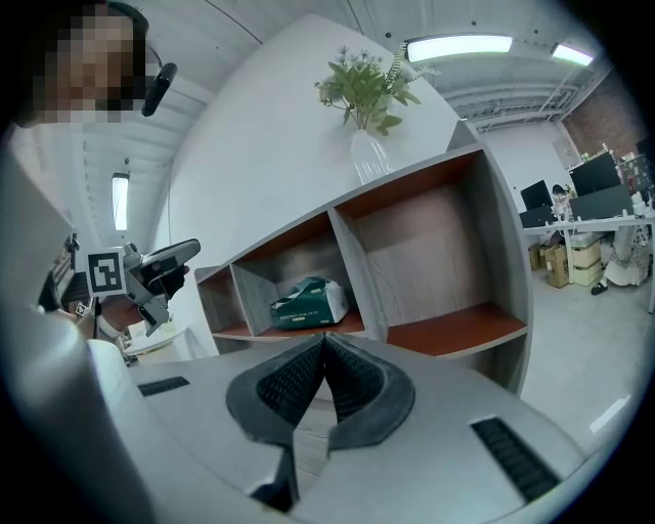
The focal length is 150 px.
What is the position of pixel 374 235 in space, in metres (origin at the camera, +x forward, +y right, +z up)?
(0.340, 0.105, 0.051)

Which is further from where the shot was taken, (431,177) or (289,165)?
(289,165)

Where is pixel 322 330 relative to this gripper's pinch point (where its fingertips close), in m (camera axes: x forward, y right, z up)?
(0.189, -0.003, -0.092)

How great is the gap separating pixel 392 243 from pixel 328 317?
0.685 feet

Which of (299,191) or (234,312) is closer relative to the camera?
(299,191)

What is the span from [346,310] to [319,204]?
27.2cm

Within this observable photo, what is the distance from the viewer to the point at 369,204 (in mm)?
273

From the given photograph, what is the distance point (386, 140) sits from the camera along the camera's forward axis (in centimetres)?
30.0

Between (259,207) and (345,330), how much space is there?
0.461 meters

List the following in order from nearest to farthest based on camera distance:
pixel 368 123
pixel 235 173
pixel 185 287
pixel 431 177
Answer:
1. pixel 431 177
2. pixel 368 123
3. pixel 235 173
4. pixel 185 287

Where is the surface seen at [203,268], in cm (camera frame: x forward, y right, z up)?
(54.6, -52.1, -4.3)

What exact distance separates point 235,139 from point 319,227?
673 mm

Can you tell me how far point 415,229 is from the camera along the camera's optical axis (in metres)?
0.301

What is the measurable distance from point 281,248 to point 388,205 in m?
0.288

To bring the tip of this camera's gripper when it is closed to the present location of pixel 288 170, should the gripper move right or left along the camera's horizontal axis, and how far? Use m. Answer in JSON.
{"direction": "left", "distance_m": 0.114}

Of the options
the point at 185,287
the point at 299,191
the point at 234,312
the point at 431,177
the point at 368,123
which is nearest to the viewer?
the point at 431,177

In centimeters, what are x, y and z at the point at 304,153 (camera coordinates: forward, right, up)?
(39.9, -6.8, 30.9)

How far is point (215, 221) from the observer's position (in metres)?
0.639

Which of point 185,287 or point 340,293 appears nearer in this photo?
point 340,293

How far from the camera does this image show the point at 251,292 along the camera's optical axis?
1.311 feet

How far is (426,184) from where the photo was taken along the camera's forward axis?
0.238 meters

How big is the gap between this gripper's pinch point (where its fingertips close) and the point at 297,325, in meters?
0.244

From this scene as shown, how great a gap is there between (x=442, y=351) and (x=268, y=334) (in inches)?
14.72

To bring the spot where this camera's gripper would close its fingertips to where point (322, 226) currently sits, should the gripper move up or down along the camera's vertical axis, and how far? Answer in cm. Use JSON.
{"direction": "up", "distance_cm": 12.2}

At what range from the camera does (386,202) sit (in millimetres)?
286

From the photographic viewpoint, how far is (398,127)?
0.926ft

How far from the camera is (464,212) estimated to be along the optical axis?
253 millimetres
